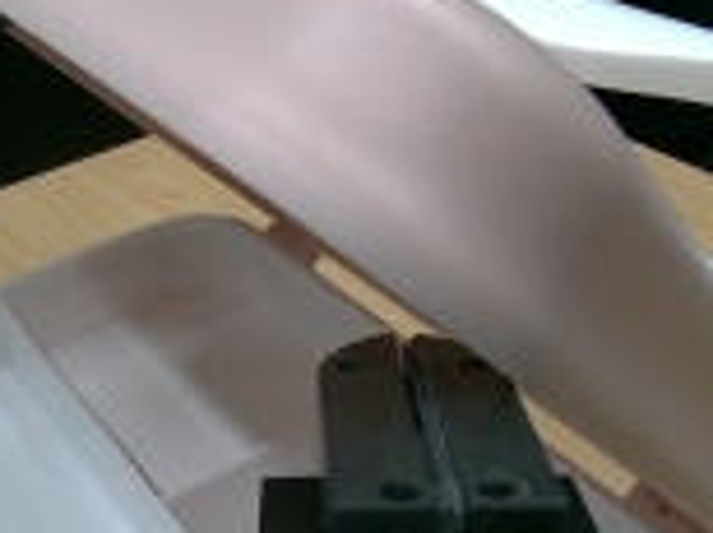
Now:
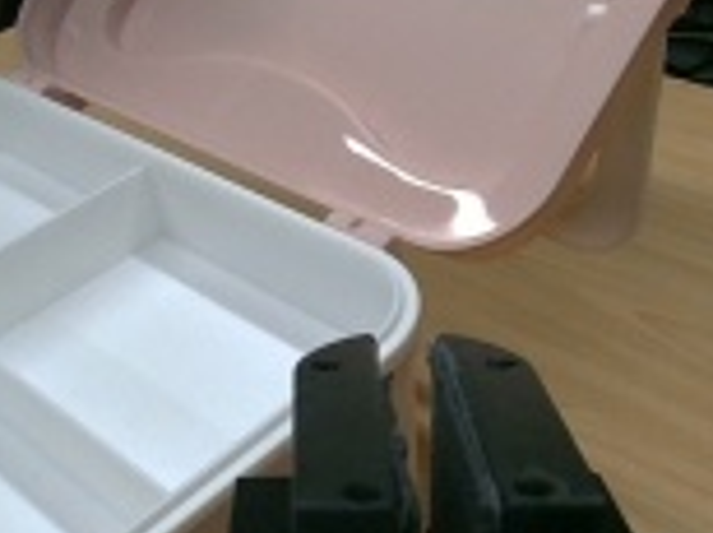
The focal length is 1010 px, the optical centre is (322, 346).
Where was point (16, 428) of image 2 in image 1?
out of view
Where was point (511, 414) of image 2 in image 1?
on the gripper
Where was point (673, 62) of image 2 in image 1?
out of view
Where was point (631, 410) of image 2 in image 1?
out of view
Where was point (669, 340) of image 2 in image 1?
out of view
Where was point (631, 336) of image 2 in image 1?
out of view
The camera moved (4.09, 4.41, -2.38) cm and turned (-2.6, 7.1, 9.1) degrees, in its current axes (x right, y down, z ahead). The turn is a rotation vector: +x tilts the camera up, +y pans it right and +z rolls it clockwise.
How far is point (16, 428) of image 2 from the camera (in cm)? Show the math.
Same point in image 1: out of view, so can't triangulate
Depth ≈ 23.6 cm
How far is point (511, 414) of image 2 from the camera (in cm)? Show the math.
Same point in image 1: it moves with the camera, so can't triangulate
Depth ≈ 8.8 cm
